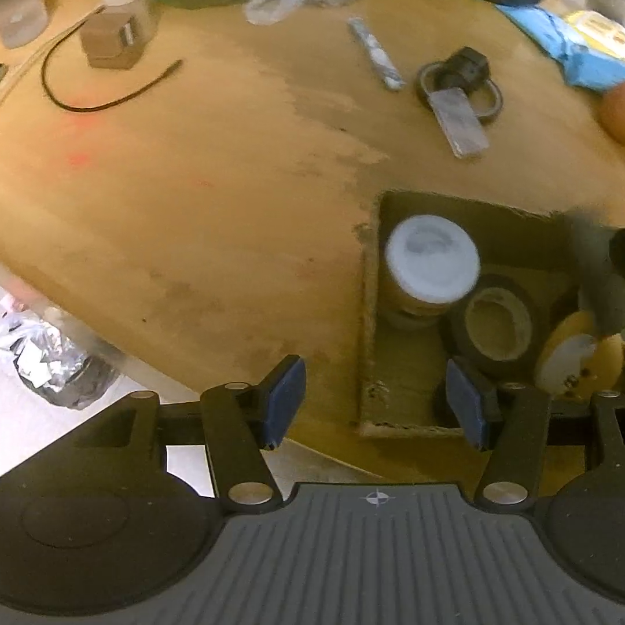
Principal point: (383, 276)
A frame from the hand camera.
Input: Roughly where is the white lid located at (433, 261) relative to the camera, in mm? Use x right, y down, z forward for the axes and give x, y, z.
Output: (32, -4, 239)
